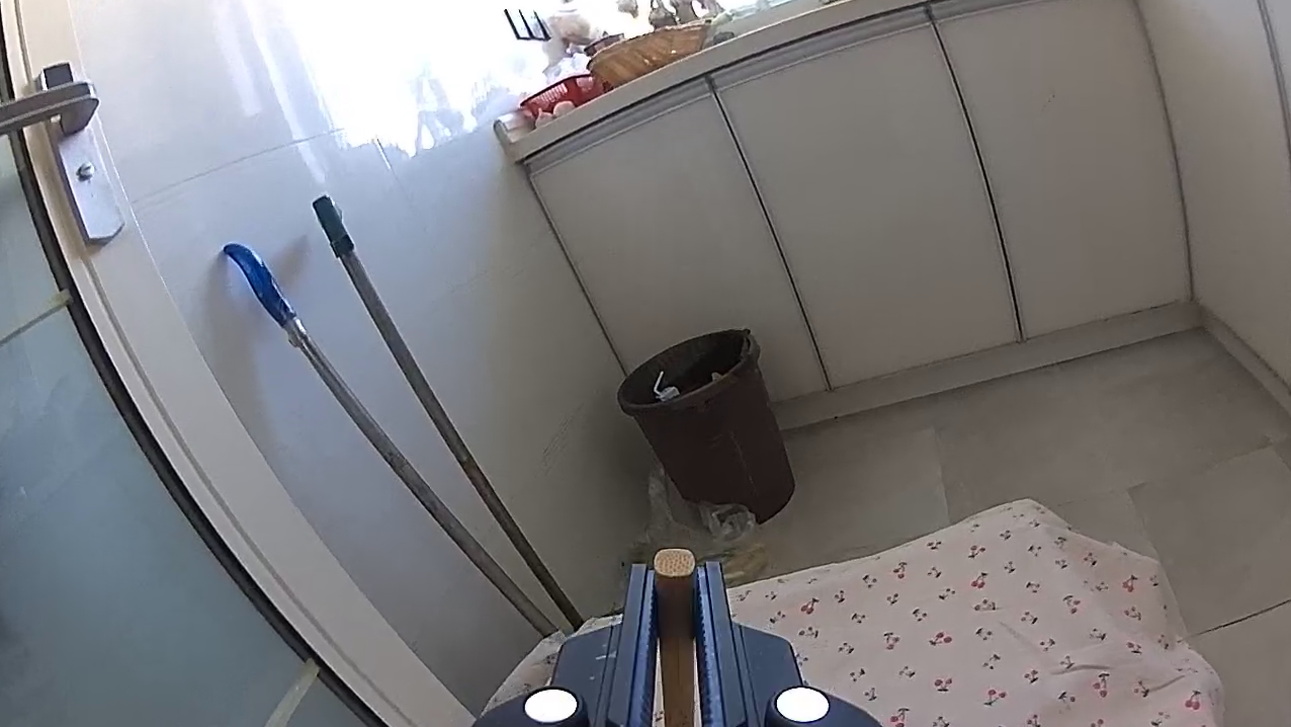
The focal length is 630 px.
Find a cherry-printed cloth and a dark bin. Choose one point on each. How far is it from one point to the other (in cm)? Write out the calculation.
Cherry-printed cloth: pixel (1034, 632), depth ≈ 40.1 cm
Dark bin: pixel (714, 435), depth ≈ 101.4 cm
Difference across the image ≈ 25.6 cm
Depth difference = 101.4 - 40.1 = 61.3 cm
Straight-line distance = √(difference across the image² + depth difference²) = √(25.6² + 61.3²) = 66.4 cm
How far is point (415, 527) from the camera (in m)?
0.709
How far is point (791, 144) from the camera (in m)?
0.985
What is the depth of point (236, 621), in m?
0.389
